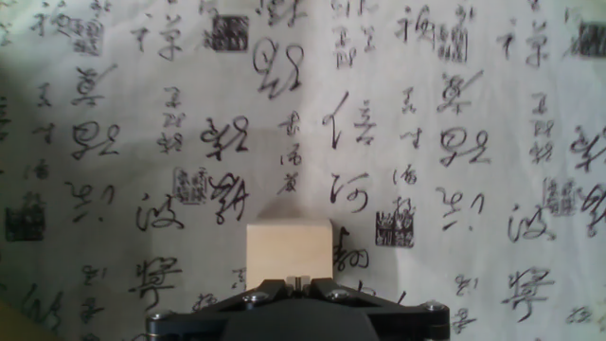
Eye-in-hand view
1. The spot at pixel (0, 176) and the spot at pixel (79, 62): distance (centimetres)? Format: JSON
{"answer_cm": 11.6}
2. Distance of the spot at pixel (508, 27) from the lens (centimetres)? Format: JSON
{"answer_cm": 36.2}
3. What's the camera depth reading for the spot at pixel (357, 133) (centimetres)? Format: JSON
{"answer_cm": 35.7}
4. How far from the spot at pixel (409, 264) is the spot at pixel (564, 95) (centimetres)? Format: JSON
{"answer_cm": 19.2}
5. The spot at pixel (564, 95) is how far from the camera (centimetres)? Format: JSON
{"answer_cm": 36.0}
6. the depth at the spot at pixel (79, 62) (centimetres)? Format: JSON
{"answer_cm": 36.2}
